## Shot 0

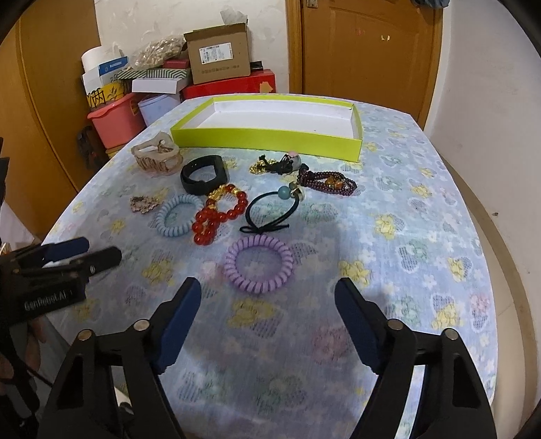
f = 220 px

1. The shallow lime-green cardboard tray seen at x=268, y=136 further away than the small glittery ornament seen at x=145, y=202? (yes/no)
yes
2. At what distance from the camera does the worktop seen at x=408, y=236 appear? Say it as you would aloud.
one hundred seventy-seven millimetres
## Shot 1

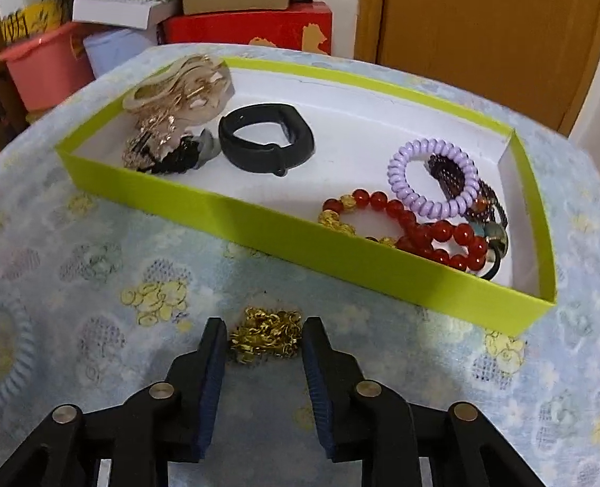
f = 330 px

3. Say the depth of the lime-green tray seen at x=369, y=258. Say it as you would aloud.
one hundred twenty-six millimetres
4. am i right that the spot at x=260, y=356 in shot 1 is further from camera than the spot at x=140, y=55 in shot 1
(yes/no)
no
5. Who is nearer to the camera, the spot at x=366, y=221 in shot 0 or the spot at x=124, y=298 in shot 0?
the spot at x=124, y=298 in shot 0
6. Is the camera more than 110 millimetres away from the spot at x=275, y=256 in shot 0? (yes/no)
yes
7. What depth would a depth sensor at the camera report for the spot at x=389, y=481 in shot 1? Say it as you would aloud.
forty-eight millimetres
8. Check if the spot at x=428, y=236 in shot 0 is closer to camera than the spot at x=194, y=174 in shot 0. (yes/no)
yes
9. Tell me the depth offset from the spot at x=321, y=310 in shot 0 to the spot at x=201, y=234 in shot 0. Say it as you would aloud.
thirty-five millimetres
